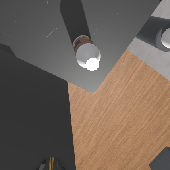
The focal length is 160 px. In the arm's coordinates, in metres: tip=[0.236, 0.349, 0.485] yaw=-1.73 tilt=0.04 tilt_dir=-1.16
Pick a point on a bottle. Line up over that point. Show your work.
Bottle: pixel (86, 53)
Where the gripper would land: (57, 31)
Offset right in the picture: about 0.067 m
Offset up in the picture: about -0.025 m
Picture right, in the arm's axes = (cos(yaw), sin(yaw)) = (cos(-1.73), sin(-1.73)) = (-0.159, -0.987)
Picture up, in the arm's axes = (-sin(yaw), cos(yaw)) = (0.987, -0.159)
Move = offset right * picture right + offset up * picture up = 0.067 * (-0.159, -0.987) + (-0.025) * (0.987, -0.159) = (-0.035, -0.062) m
Goal = tip + move = (0.236, 0.349) + (-0.035, -0.062) = (0.201, 0.287) m
Length of the move = sqrt((-0.035)^2 + (-0.062)^2) = 0.071 m
Lined up to begin with (within 0.02 m)? 0.071 >= 0.02, so no
